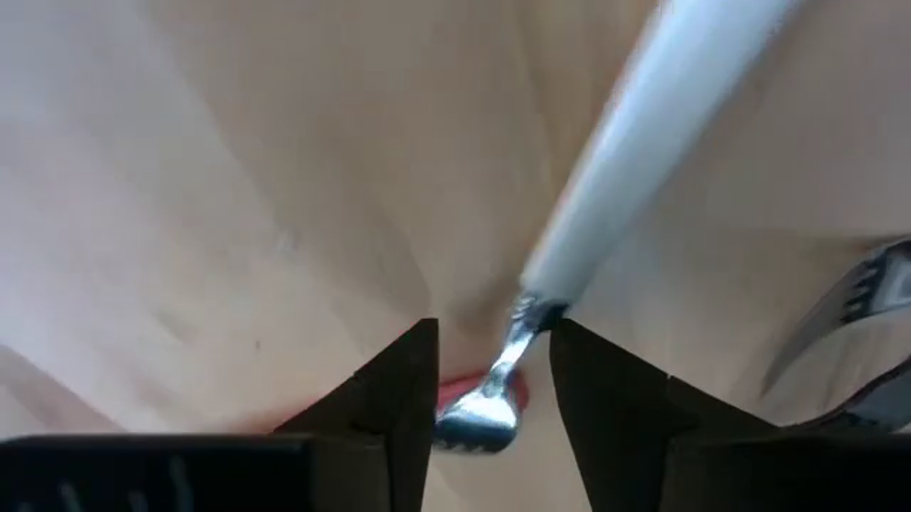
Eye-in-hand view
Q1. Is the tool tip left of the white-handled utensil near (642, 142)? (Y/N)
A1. Y

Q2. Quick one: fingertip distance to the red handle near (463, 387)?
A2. 2.3 centimeters

